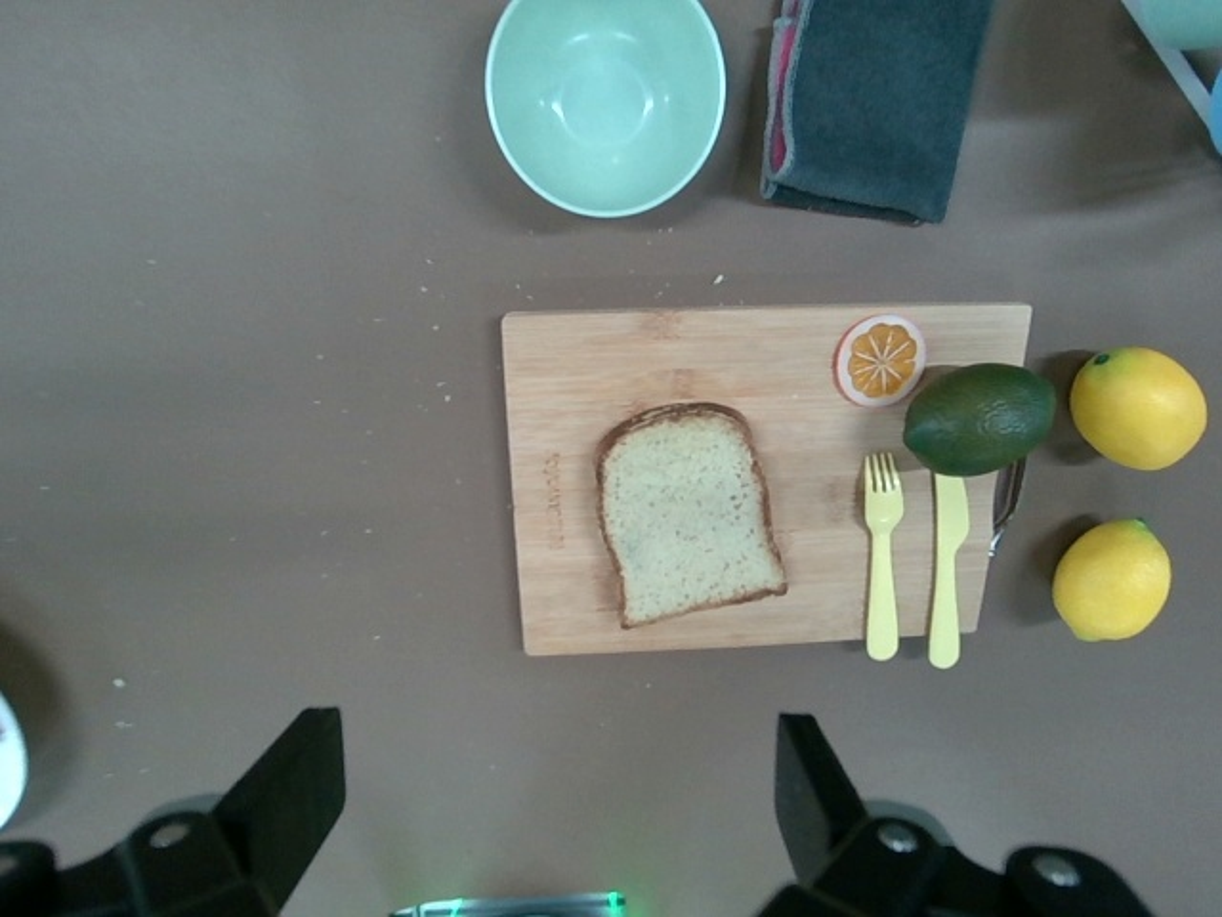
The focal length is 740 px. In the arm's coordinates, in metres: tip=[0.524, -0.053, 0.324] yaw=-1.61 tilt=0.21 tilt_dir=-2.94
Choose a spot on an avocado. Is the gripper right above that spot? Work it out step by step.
Avocado: at (982, 415)
Where the gripper would land: (567, 402)
Error right in the image ≈ 0.235 m
Error up in the image ≈ 0.000 m
Image right, in the arm's axes = (cos(yaw), sin(yaw)) = (cos(-1.61), sin(-1.61)) = (-0.039, -0.999)
Image up, in the arm's axes = (-sin(yaw), cos(yaw)) = (0.999, -0.039)
Move = error right × image right + error up × image up = 0.235 × (-0.039, -0.999) + 0.000 × (0.999, -0.039) = (-0.009, -0.235) m
Target = tip + move = (0.524, -0.053) + (-0.009, -0.235) = (0.515, -0.288) m
Distance to move = √((-0.009)² + (-0.235)²) = 0.235 m
Lined up (within 0.02 m)? 0.235 ≥ 0.02, so no
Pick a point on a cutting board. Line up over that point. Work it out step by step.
Cutting board: at (583, 371)
Where the gripper would land: (567, 402)
Error right in the image ≈ 0.010 m
Error up in the image ≈ 0.018 m
Image right, in the arm's axes = (cos(yaw), sin(yaw)) = (cos(-1.61), sin(-1.61)) = (-0.039, -0.999)
Image up, in the arm's axes = (-sin(yaw), cos(yaw)) = (0.999, -0.039)
Move = error right × image right + error up × image up = 0.010 × (-0.039, -0.999) + 0.018 × (0.999, -0.039) = (0.018, -0.011) m
Target = tip + move = (0.524, -0.053) + (0.018, -0.011) = (0.542, -0.064) m
Distance to move = √(0.018² + (-0.011)²) = 0.021 m
Lined up before the move (within 0.02 m)? 0.021 ≥ 0.02, so no
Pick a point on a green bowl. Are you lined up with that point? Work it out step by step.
Green bowl: at (604, 90)
Where the gripper would land: (567, 402)
Error right in the image ≈ 0.025 m
Error up in the image ≈ 0.175 m
Image right, in the arm's axes = (cos(yaw), sin(yaw)) = (cos(-1.61), sin(-1.61)) = (-0.039, -0.999)
Image up, in the arm's axes = (-sin(yaw), cos(yaw)) = (0.999, -0.039)
Move = error right × image right + error up × image up = 0.025 × (-0.039, -0.999) + 0.175 × (0.999, -0.039) = (0.174, -0.032) m
Target = tip + move = (0.524, -0.053) + (0.174, -0.032) = (0.698, -0.085) m
Distance to move = √(0.174² + (-0.032)²) = 0.177 m
Lined up (within 0.02 m)? 0.177 ≥ 0.02, so no
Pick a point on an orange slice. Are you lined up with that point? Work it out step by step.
Orange slice: at (881, 352)
Where the gripper would land: (567, 402)
Error right in the image ≈ 0.194 m
Error up in the image ≈ 0.028 m
Image right, in the arm's axes = (cos(yaw), sin(yaw)) = (cos(-1.61), sin(-1.61)) = (-0.039, -0.999)
Image up, in the arm's axes = (-sin(yaw), cos(yaw)) = (0.999, -0.039)
Move = error right × image right + error up × image up = 0.194 × (-0.039, -0.999) + 0.028 × (0.999, -0.039) = (0.020, -0.195) m
Target = tip + move = (0.524, -0.053) + (0.020, -0.195) = (0.544, -0.248) m
Distance to move = √(0.020² + (-0.195)²) = 0.196 m
Lined up (within 0.02 m)? 0.196 ≥ 0.02, so no
